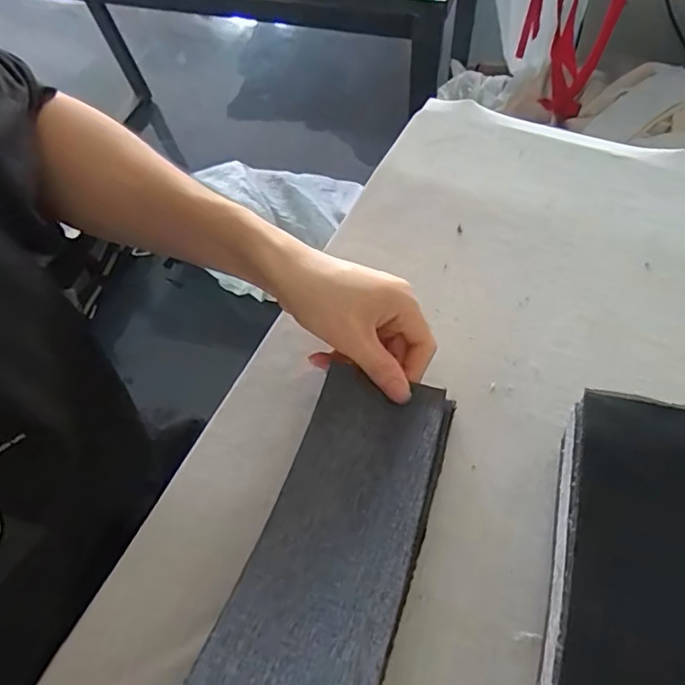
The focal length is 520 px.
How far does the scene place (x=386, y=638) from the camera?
280mm

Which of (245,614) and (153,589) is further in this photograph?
(153,589)

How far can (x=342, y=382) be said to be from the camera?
14.18 inches

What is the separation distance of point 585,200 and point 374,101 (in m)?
1.711

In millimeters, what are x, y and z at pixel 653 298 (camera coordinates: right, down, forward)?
(254, -36, 391)

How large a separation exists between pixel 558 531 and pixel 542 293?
0.633ft

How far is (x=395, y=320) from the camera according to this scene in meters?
0.352

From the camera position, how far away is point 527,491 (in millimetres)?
341

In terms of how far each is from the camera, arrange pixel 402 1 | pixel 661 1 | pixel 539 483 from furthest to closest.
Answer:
pixel 661 1 → pixel 402 1 → pixel 539 483

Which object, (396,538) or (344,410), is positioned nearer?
(396,538)

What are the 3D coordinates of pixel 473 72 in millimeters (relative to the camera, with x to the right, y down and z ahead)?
(347, -714, 1283)

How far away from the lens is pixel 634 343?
0.377m

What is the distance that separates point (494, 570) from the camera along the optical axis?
324 millimetres

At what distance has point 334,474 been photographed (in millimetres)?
337

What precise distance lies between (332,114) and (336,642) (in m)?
2.165

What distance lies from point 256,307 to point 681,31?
4.780 ft

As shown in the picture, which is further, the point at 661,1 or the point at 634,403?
the point at 661,1

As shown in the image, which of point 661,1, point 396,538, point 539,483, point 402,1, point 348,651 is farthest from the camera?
point 661,1

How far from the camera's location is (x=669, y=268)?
0.399 meters

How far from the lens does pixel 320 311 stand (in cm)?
34.1

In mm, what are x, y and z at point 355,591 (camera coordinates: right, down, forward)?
(10, 133, 298)

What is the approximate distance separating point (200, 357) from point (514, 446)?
1.220 meters

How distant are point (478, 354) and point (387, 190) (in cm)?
19.0
